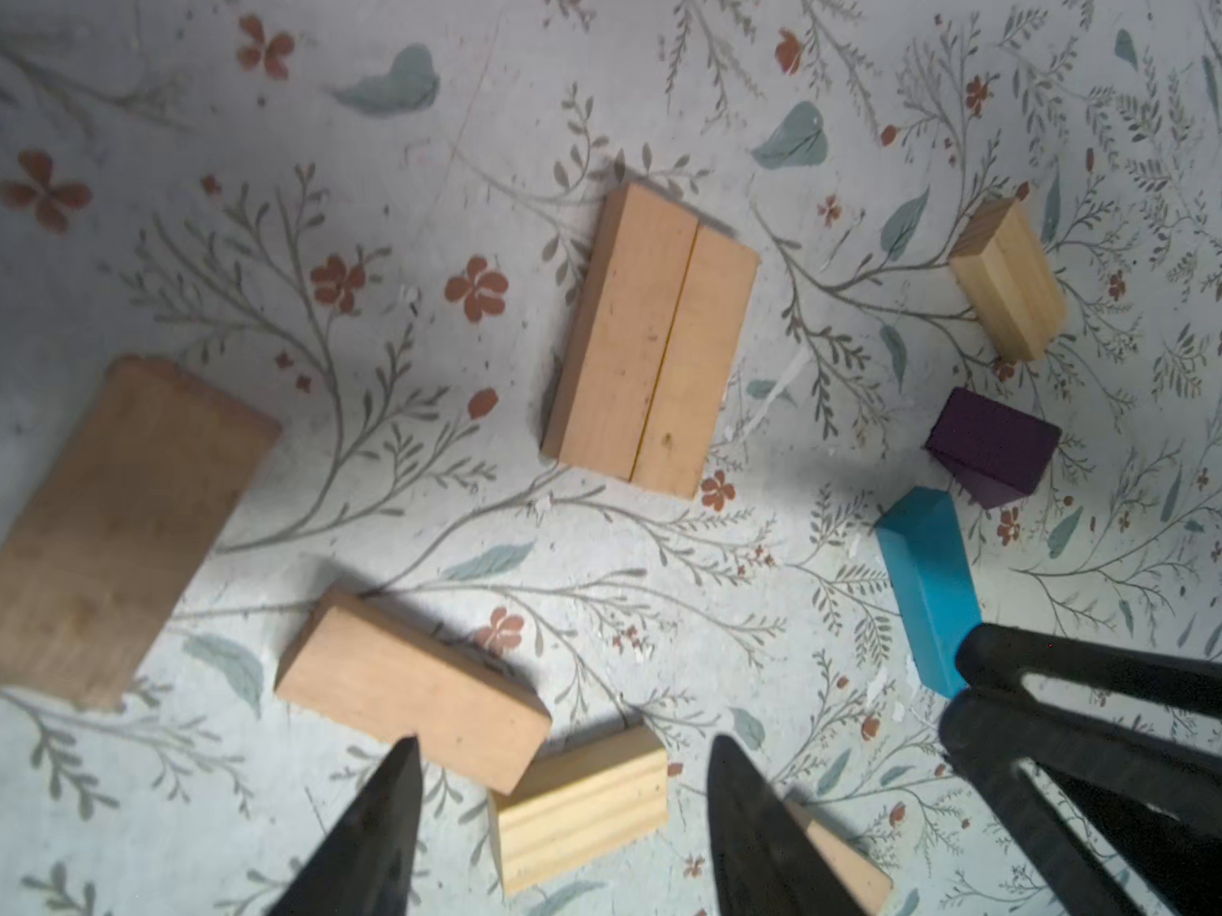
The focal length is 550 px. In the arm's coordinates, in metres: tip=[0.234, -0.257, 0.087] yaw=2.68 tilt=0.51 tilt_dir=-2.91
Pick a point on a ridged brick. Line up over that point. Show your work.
Ridged brick: pixel (579, 804)
Going straight down, the gripper lands at: (454, 602)
Offset right in the image ≈ 0.035 m
Offset up in the image ≈ -0.064 m
Image right, in the arm's axes = (cos(yaw), sin(yaw)) = (cos(2.68), sin(2.68)) = (-0.895, 0.445)
Image up, in the arm's axes = (-sin(yaw), cos(yaw)) = (-0.445, -0.895)
Move = offset right × image right + offset up × image up = 0.035 × (-0.895, 0.445) + (-0.064) × (-0.445, -0.895) = (-0.003, 0.073) m
Goal = tip + move = (0.234, -0.257) + (-0.003, 0.073) = (0.231, -0.184) m
Distance to move = √((-0.003)² + 0.073²) = 0.073 m
Lined up to begin with (within 0.02 m)? 0.073 ≥ 0.02, so no
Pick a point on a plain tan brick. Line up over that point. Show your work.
Plain tan brick: pixel (410, 686)
Going straight down, the gripper lands at: (454, 602)
Offset right in the image ≈ -0.015 m
Offset up in the image ≈ -0.014 m
Image right, in the arm's axes = (cos(yaw), sin(yaw)) = (cos(2.68), sin(2.68)) = (-0.895, 0.445)
Image up, in the arm's axes = (-sin(yaw), cos(yaw)) = (-0.445, -0.895)
Move = offset right × image right + offset up × image up = -0.015 × (-0.895, 0.445) + (-0.014) × (-0.445, -0.895) = (0.020, 0.006) m
Goal = tip + move = (0.234, -0.257) + (0.020, 0.006) = (0.254, -0.251) m
Distance to move = √(0.020² + 0.006²) = 0.021 m
Lined up to begin with (within 0.02 m)? 0.021 ≥ 0.02, so no
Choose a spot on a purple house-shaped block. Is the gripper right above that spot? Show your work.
Purple house-shaped block: pixel (993, 451)
Going straight down, the gripper lands at: (454, 602)
Offset right in the image ≈ 0.221 m
Offset up in the image ≈ 0.033 m
Image right, in the arm's axes = (cos(yaw), sin(yaw)) = (cos(2.68), sin(2.68)) = (-0.895, 0.445)
Image up, in the arm's axes = (-sin(yaw), cos(yaw)) = (-0.445, -0.895)
Move = offset right × image right + offset up × image up = 0.221 × (-0.895, 0.445) + 0.033 × (-0.445, -0.895) = (-0.212, 0.069) m
Goal = tip + move = (0.234, -0.257) + (-0.212, 0.069) = (0.022, -0.188) m
Distance to move = √((-0.212)² + 0.069²) = 0.223 m
Lined up (within 0.02 m)? 0.223 ≥ 0.02, so no
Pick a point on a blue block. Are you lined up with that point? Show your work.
Blue block: pixel (930, 585)
Going straight down, the gripper lands at: (454, 602)
Offset right in the image ≈ 0.194 m
Offset up in the image ≈ -0.019 m (measured in the arm's xy plane; from this camera angle, the point appears above the landing spot)
Image right, in the arm's axes = (cos(yaw), sin(yaw)) = (cos(2.68), sin(2.68)) = (-0.895, 0.445)
Image up, in the arm's axes = (-sin(yaw), cos(yaw)) = (-0.445, -0.895)
Move = offset right × image right + offset up × image up = 0.194 × (-0.895, 0.445) + (-0.019) × (-0.445, -0.895) = (-0.165, 0.103) m
Goal = tip + move = (0.234, -0.257) + (-0.165, 0.103) = (0.069, -0.154) m
Distance to move = √((-0.165)² + 0.103²) = 0.195 m
Lined up (within 0.02 m)? 0.195 ≥ 0.02, so no
